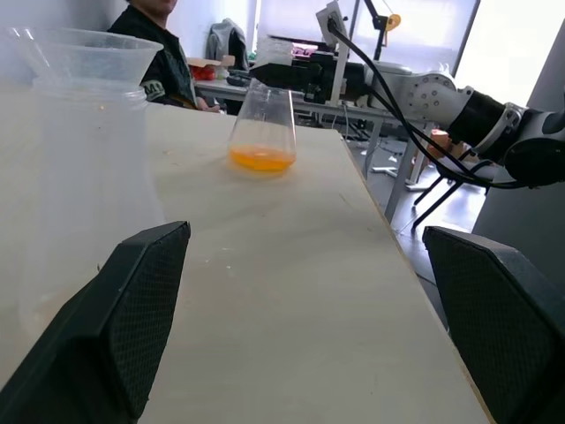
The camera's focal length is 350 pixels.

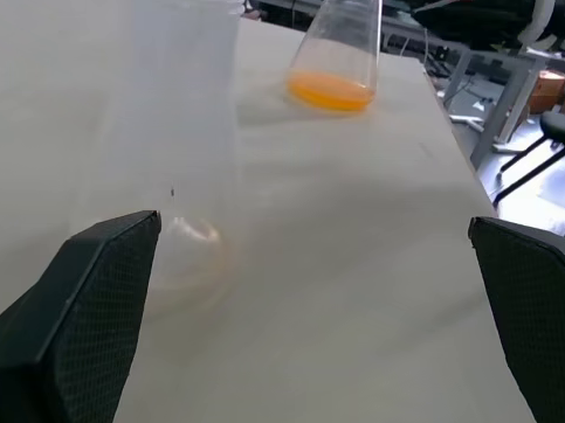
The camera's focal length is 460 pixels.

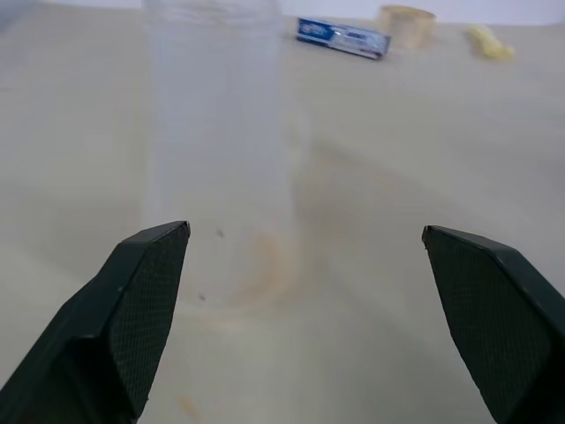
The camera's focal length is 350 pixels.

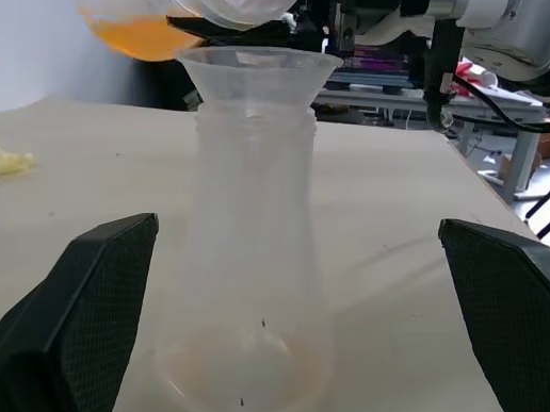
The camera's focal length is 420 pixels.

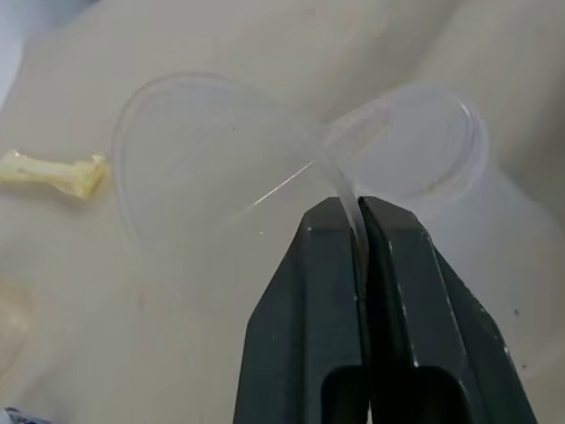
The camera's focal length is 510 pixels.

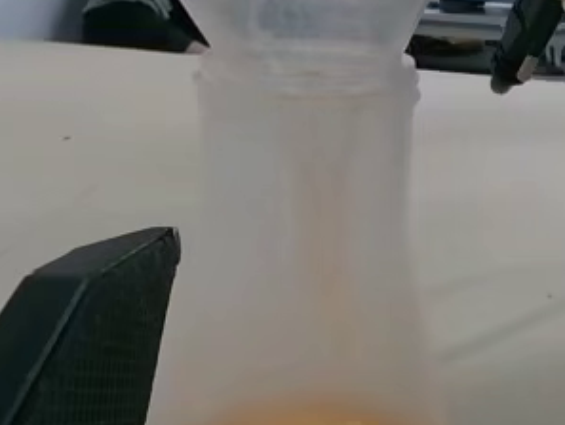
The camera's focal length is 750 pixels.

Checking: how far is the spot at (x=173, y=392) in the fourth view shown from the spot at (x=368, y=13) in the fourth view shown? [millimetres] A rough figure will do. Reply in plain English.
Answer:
The distance is about 198 mm.
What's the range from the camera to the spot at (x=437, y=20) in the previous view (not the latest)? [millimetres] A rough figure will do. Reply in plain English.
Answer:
I'd estimate 341 mm.
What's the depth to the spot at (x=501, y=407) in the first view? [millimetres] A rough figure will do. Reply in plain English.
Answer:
Around 67 mm.
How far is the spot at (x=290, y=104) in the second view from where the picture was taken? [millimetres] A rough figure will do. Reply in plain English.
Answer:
The spot at (x=290, y=104) in the second view sits about 473 mm away.
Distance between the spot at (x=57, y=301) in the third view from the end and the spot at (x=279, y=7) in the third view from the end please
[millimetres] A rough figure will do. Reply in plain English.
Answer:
I'd say 148 mm.
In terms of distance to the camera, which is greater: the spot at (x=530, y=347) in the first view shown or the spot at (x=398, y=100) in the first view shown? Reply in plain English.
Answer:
the spot at (x=398, y=100) in the first view shown
